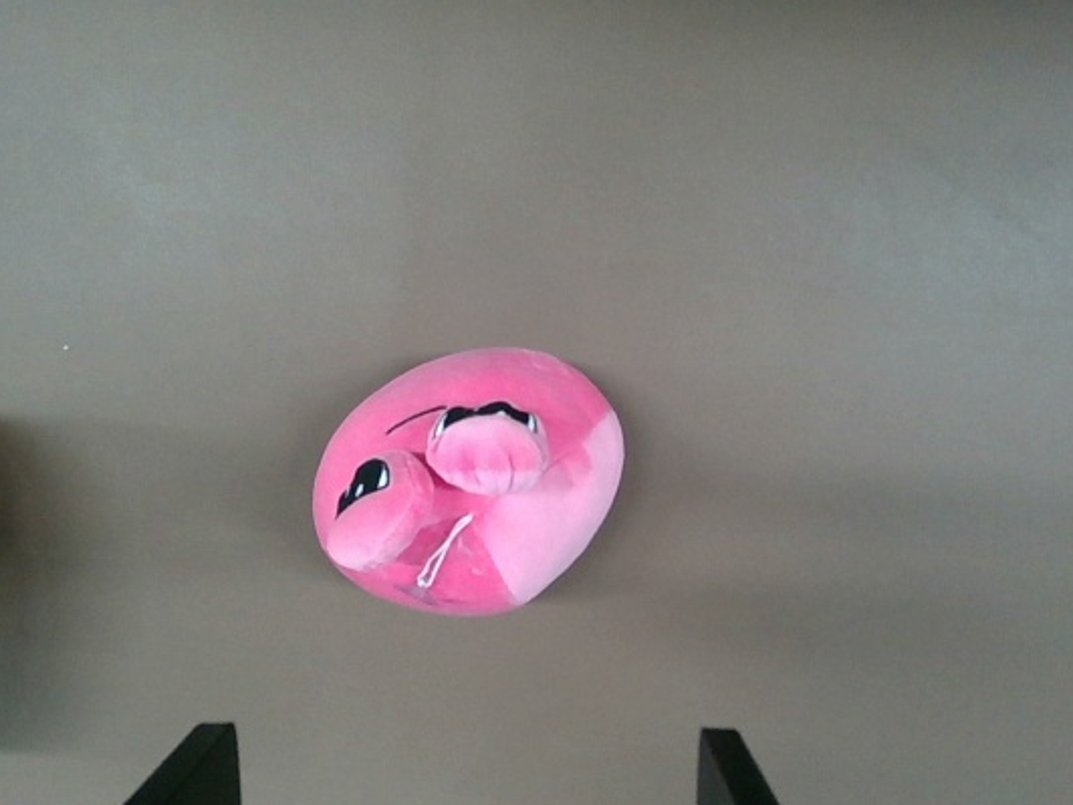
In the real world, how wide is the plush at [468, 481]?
roughly 17.4 cm
